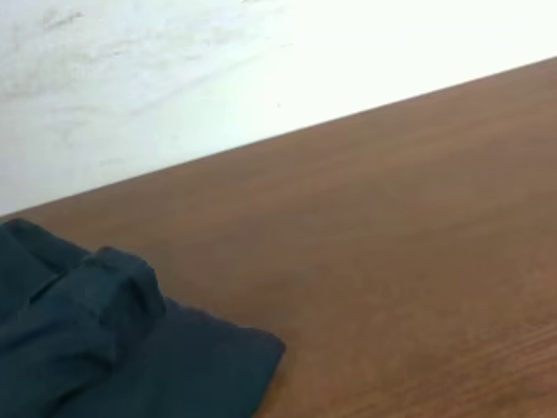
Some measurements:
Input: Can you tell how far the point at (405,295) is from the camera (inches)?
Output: 14.4
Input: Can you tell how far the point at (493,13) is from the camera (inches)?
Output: 24.8
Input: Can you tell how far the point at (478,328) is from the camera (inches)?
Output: 12.9
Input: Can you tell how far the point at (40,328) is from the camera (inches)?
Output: 9.7
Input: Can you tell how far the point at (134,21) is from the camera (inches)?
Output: 21.8
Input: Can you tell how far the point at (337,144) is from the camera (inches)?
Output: 23.1
